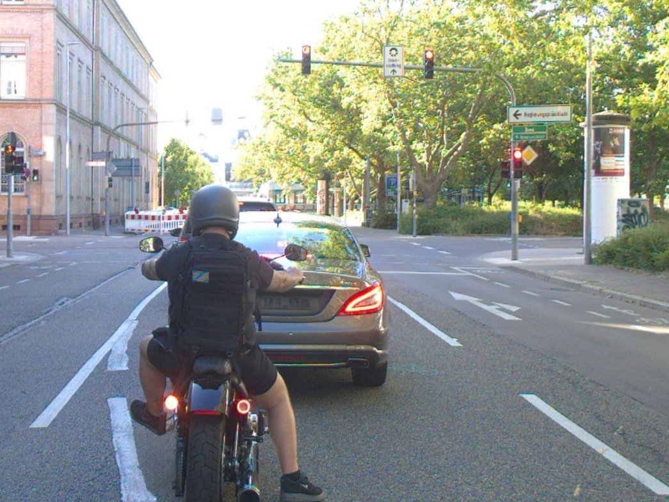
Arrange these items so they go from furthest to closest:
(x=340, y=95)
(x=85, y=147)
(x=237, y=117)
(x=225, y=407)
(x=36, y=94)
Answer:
(x=340, y=95), (x=85, y=147), (x=237, y=117), (x=36, y=94), (x=225, y=407)

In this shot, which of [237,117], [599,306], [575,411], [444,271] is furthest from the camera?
[237,117]

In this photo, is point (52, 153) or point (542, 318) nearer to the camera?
point (542, 318)

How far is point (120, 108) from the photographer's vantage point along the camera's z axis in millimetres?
69640

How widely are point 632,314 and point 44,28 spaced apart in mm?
37289

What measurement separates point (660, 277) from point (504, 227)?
3113 cm

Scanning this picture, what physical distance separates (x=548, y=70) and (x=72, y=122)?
78.7 feet

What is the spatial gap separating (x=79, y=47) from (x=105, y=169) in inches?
402

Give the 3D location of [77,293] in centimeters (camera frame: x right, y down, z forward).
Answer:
(-459, 72, 1828)

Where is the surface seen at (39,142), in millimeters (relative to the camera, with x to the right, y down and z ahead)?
(-13696, -4795, 47164)

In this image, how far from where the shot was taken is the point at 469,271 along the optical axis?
2549 cm

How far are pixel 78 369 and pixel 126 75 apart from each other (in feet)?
222

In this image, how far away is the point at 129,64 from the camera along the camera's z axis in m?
75.1

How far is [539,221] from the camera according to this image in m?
52.9

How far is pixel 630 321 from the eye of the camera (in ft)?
49.0

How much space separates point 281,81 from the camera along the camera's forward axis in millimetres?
75631

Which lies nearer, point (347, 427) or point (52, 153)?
point (347, 427)

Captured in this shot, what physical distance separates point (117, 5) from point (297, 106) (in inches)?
754

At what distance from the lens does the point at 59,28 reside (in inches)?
1902

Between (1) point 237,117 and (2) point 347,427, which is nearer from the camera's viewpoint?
(2) point 347,427

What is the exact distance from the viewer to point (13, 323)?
13728 millimetres

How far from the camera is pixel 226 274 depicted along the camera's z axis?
15.9 feet

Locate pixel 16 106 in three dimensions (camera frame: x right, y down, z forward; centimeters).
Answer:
(-1475, -634, 4693)
